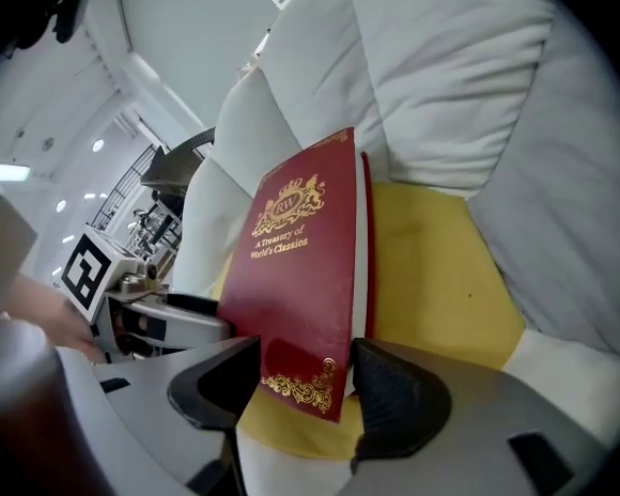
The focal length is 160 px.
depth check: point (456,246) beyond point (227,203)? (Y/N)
N.
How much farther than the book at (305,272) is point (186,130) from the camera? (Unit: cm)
123.6 cm.
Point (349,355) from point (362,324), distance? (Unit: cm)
About 2.3 cm, straight-line.
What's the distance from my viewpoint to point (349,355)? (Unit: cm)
About 7.3 cm from the camera.
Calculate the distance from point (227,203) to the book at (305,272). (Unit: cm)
That's roughly 30.5 cm.
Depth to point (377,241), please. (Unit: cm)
The depth is 15.5 cm.
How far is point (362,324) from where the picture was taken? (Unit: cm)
Close to 9.0 cm.
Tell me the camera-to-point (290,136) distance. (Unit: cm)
About 26.0 cm from the camera.
